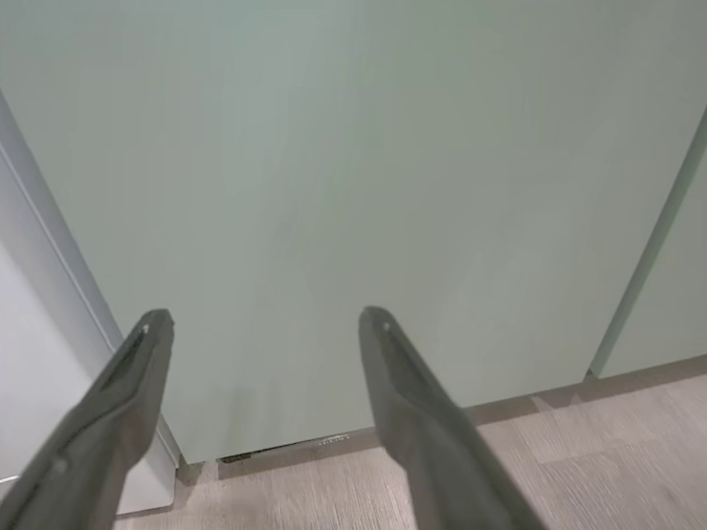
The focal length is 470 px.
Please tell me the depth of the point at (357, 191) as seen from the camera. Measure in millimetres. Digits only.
310
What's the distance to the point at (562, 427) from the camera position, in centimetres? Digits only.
60.0
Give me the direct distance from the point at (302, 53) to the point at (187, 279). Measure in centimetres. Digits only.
16.2
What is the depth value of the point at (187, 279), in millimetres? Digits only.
312
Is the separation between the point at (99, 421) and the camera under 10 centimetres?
yep
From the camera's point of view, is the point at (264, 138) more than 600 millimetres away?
nope
